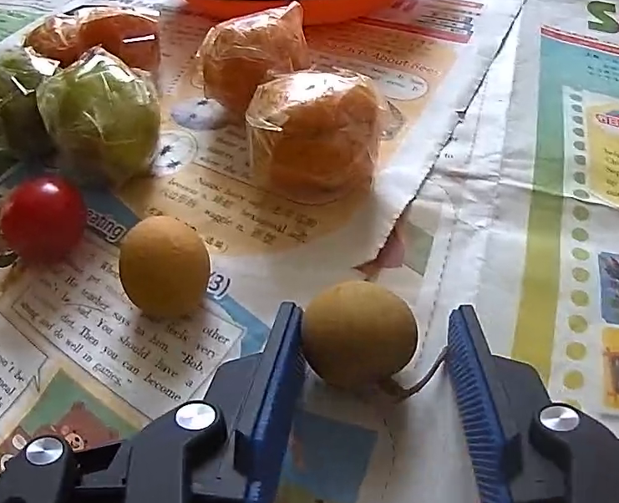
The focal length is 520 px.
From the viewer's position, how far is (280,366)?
3.92 inches

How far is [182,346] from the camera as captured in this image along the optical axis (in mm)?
135

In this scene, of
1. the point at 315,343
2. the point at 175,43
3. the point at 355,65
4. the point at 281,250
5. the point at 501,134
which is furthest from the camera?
the point at 175,43

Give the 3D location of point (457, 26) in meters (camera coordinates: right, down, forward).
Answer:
(0.071, -0.110, 0.226)

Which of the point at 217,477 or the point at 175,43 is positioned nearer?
the point at 217,477

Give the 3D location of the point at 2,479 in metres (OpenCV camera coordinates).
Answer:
(-0.050, 0.037, 0.066)

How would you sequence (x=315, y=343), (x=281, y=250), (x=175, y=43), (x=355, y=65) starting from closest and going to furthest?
1. (x=315, y=343)
2. (x=281, y=250)
3. (x=355, y=65)
4. (x=175, y=43)

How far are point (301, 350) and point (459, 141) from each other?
0.336 ft

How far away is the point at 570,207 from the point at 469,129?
0.161 ft

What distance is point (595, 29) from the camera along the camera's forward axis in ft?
0.729

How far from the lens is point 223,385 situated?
0.096m

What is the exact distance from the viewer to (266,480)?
7.8cm

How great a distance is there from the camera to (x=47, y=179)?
151 mm

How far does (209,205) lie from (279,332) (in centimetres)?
7.1

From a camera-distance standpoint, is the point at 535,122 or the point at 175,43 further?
the point at 175,43

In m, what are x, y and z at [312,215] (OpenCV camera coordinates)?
(0.001, -0.011, 0.160)

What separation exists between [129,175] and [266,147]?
53 millimetres

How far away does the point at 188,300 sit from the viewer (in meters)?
0.134

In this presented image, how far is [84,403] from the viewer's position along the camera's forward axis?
0.413 ft

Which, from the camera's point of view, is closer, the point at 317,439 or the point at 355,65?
the point at 317,439

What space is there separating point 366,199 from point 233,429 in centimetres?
9.7

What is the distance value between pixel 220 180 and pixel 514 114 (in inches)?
4.47

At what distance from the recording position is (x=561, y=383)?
11.8 cm
